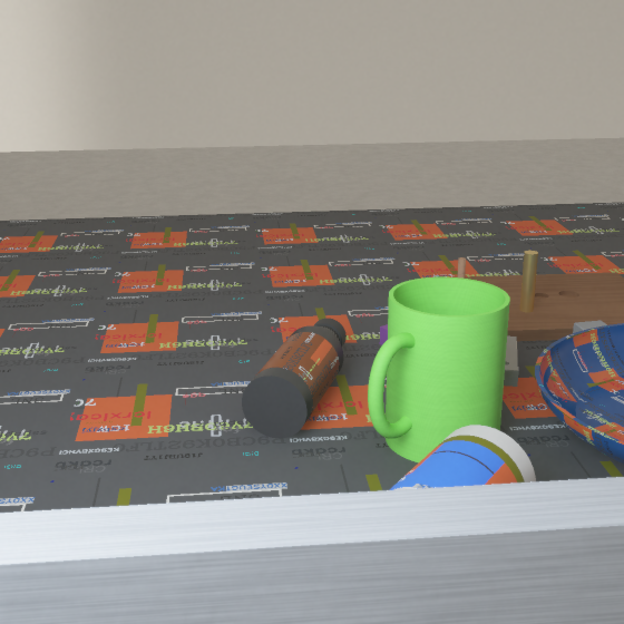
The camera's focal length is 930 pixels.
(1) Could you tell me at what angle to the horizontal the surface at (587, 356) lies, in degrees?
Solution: 45 deg
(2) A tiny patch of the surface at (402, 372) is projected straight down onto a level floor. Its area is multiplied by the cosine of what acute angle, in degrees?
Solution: 90 deg
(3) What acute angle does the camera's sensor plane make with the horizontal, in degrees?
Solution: 70 deg
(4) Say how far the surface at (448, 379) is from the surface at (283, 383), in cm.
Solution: 12 centimetres
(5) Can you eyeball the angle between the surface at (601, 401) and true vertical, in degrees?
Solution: 90 deg
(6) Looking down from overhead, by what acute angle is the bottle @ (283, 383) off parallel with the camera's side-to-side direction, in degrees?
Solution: 73 deg
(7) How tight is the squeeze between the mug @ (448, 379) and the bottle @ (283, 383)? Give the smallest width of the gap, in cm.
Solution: 5 centimetres
